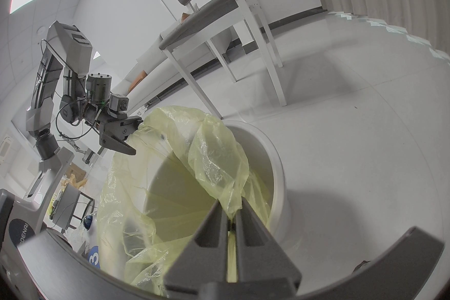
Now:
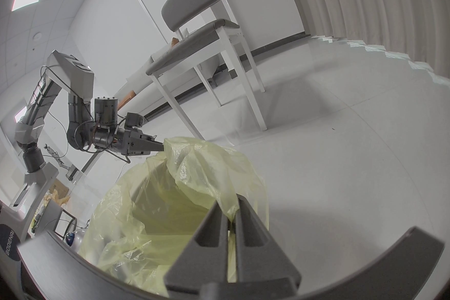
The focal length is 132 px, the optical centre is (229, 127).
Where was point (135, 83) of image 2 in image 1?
[145, 63]
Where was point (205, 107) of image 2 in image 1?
[219, 83]
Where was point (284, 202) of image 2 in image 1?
[305, 179]
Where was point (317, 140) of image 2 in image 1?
[338, 118]
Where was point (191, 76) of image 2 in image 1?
[204, 52]
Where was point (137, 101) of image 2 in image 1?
[149, 80]
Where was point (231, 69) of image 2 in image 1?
[248, 43]
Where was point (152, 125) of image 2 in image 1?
[166, 103]
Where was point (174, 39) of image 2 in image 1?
[184, 14]
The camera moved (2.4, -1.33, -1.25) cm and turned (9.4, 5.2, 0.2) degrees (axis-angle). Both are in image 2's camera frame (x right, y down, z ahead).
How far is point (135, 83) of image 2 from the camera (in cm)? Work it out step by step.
Same point in image 1: (145, 63)
Lens distortion: too large to triangulate
Depth by eye ≈ 185.5 cm
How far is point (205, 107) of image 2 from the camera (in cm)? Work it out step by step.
Same point in image 1: (219, 83)
Lens distortion: small
Corrected for the turn = (219, 83) rotated by (-9.4, -5.2, -0.2) degrees = (207, 106)
Shift in x = 207 − 205 = 2 px, too small to triangulate
Depth by eye ≈ 109.7 cm
